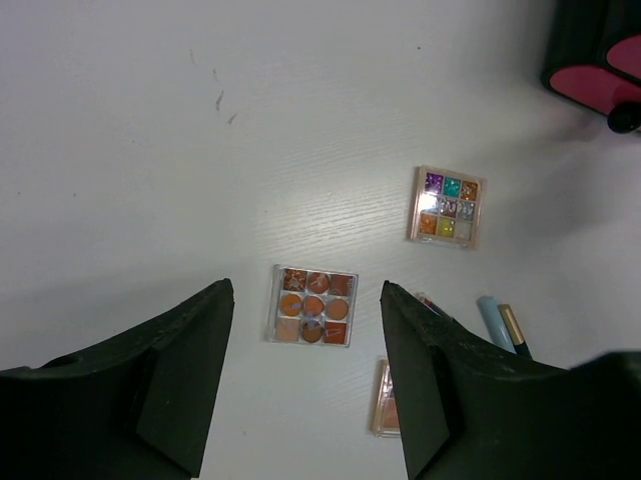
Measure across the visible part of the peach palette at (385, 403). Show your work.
Physical span ~ 7.1 cm
Edges: (385, 358), (385, 436)
Span in pixels = 436 - 358 = 78 px
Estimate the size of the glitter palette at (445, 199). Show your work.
Physical span ~ 6.7 cm
Edges: (440, 241), (450, 171)
Span in pixels = sqrt((450 - 440)**2 + (241 - 171)**2) = 71 px
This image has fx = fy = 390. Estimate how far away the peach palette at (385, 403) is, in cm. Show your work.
Depth = focal length * physical span / span in pixels = 390 * 7.1 / 78 = 35.5 cm
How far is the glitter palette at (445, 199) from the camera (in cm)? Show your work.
Depth = focal length * physical span / span in pixels = 390 * 6.7 / 71 = 36.8 cm
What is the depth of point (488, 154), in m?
0.385
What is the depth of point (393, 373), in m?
0.125
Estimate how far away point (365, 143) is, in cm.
35.1
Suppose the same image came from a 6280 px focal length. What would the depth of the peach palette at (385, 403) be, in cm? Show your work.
Depth = focal length * physical span / span in pixels = 6280 * 7.1 / 78 = 571.6 cm
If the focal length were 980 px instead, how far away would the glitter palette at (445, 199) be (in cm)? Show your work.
Depth = focal length * physical span / span in pixels = 980 * 6.7 / 71 = 92.5 cm
